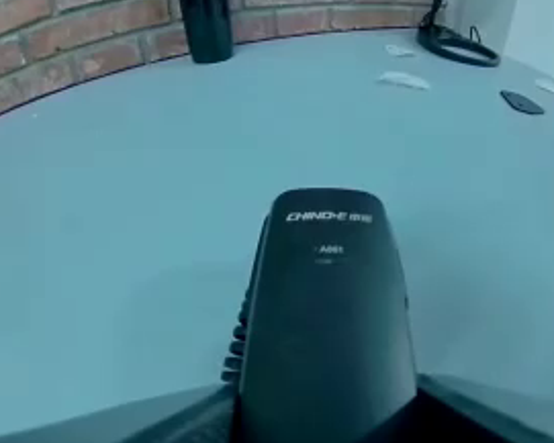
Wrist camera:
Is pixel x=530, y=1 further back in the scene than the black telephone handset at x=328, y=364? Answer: yes
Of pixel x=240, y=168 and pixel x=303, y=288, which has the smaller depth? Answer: pixel x=303, y=288
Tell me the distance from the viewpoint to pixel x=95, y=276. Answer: 17.7 centimetres
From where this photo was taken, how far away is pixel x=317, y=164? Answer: 23.9 centimetres
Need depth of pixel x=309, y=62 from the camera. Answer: 42.8 centimetres
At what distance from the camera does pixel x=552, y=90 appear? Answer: 36.9 centimetres
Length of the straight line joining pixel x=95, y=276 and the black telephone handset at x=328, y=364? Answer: 15.4 centimetres
